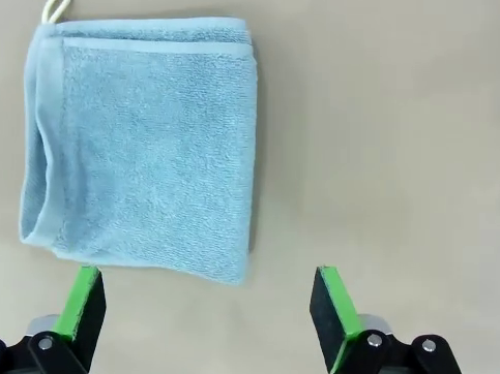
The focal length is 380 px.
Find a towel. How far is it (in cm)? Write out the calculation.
Location: (141, 111)
Edges: (135, 265), (142, 19)
Span in pixels = sqrt((142 - 135)**2 + (265 - 19)**2) = 246 px
Real span ~ 18.7 cm
Distance = focal length * real span / span in pixels = 380 * 18.7 / 246 = 28.9 cm
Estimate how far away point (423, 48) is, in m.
0.213
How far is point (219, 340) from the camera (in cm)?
31.3
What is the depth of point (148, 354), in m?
0.338
